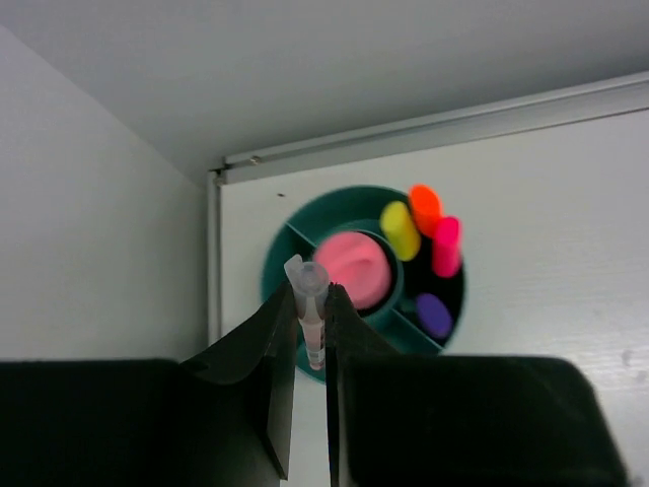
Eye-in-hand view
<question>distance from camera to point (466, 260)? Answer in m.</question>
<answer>The distance between the camera and point (466, 260) comes out to 0.364 m.</answer>
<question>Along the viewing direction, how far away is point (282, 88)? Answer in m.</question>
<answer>The depth of point (282, 88) is 0.404 m.</answer>
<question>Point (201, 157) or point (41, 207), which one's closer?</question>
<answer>Between point (201, 157) and point (41, 207), the nearer to the camera turns out to be point (41, 207).</answer>
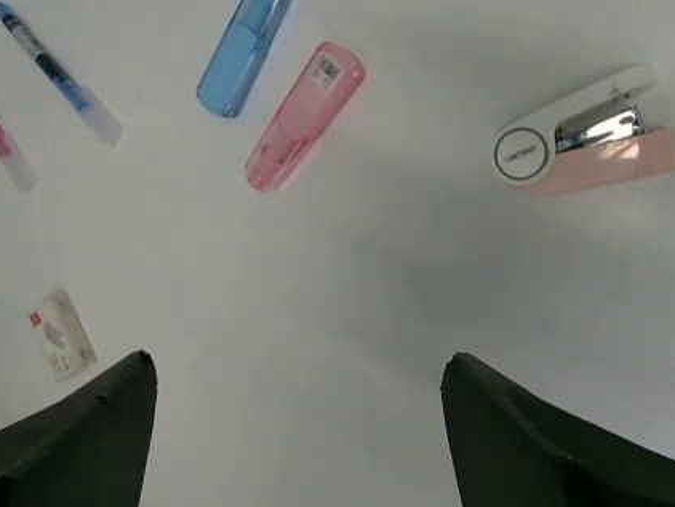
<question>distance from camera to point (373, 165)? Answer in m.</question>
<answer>The distance between the camera and point (373, 165) comes out to 0.313 m.</answer>
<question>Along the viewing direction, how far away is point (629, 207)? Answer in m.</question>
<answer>The depth of point (629, 207) is 0.262 m.</answer>
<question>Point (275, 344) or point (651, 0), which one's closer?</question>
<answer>Between point (275, 344) and point (651, 0), the nearer to the camera turns out to be point (651, 0).</answer>
